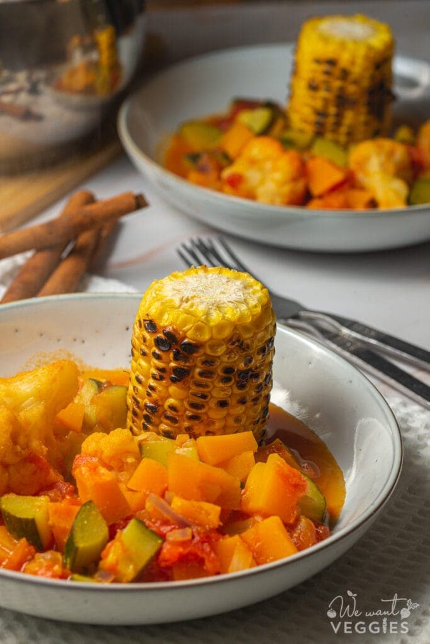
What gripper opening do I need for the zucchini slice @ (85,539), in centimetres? 1.2 cm.
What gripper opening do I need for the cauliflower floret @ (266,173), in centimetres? 4.3 cm.
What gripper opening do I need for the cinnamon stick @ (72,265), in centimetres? 1.2 cm.
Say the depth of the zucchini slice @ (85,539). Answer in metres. 0.431 m.
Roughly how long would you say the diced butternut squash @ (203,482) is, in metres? 0.027 m.
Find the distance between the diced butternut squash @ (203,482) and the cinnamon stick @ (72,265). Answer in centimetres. 23.5 cm.
